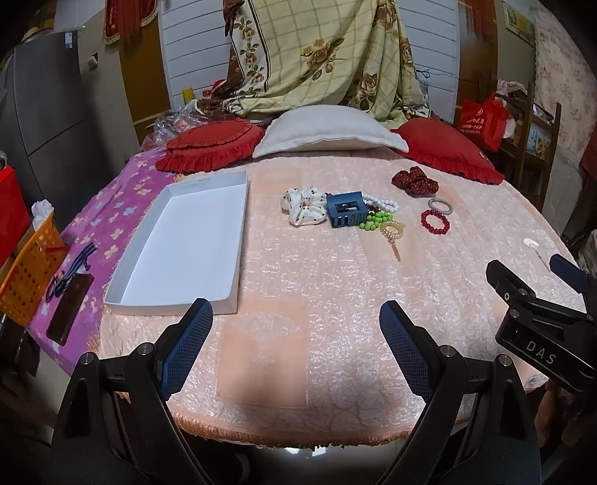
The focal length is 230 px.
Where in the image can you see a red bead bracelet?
(434, 221)

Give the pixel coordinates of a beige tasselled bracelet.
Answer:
(392, 231)

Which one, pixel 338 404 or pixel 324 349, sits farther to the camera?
pixel 324 349

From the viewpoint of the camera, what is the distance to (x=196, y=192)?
1.654 ft

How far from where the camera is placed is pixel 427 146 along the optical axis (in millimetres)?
572

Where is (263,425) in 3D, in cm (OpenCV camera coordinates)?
(-3.1, 17.8, 17.1)

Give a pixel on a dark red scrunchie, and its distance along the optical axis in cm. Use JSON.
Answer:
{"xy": [414, 180], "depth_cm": 44.2}

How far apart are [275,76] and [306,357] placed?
1.174 m

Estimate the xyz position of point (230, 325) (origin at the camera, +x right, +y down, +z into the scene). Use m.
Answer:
(-0.079, 0.098, 0.257)

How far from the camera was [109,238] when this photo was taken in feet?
1.348

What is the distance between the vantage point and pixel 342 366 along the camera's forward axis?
0.215 meters

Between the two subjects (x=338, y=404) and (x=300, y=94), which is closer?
(x=338, y=404)

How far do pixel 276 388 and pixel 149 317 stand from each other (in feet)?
0.635

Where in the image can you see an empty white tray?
(238, 238)

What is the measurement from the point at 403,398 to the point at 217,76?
1498 mm

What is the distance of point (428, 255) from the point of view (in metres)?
0.319

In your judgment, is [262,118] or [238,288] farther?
[262,118]

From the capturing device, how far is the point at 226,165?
1.956 ft

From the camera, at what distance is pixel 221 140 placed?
57.6cm

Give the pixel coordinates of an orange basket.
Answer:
[29, 276]

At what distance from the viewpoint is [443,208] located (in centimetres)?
41.0

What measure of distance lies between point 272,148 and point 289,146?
1.89 inches

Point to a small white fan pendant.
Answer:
[531,244]
